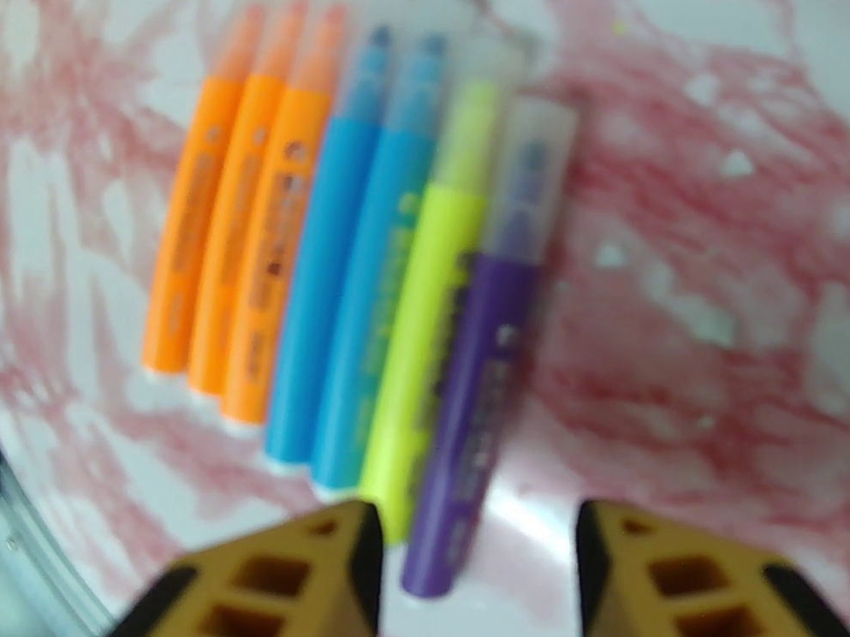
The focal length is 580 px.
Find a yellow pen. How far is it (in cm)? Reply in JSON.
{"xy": [455, 198], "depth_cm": 12.7}
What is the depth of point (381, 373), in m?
0.133
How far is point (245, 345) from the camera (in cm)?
14.3
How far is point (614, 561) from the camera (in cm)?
6.7
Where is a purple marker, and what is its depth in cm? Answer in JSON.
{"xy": [538, 137], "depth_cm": 12.6}
